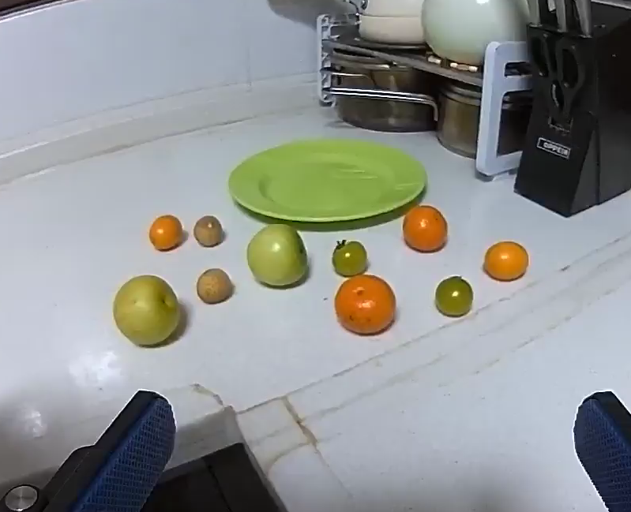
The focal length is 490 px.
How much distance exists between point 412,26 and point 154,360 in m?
0.558

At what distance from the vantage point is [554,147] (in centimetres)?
46.4

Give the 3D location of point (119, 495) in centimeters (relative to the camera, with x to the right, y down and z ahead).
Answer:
(-4.0, 4.7, 8.2)

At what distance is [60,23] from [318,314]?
59.8cm

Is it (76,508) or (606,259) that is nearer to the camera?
(76,508)

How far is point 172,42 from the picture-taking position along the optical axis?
0.695m

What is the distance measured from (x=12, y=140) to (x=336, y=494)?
0.702 m

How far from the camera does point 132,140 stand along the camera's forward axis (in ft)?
2.383

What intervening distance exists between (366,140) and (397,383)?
1.541ft

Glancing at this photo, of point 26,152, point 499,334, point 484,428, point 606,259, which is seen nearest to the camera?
point 484,428

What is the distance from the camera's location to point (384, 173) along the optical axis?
56.6 centimetres

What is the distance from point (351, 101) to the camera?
72.1 cm

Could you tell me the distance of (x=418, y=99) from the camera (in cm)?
64.1

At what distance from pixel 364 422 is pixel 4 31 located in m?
0.714

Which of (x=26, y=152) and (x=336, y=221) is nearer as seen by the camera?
(x=336, y=221)

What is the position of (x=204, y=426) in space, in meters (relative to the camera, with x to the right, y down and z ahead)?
(-0.071, 0.106, 0.288)

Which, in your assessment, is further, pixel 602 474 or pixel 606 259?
pixel 606 259

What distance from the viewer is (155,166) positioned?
0.643 metres

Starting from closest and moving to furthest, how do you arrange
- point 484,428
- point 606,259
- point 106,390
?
point 484,428 < point 106,390 < point 606,259

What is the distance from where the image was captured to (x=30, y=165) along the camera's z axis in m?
0.659

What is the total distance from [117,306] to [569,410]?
313mm

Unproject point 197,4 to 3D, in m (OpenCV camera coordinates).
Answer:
(-0.196, -0.393, 0.681)

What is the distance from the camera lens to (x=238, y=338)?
0.347m
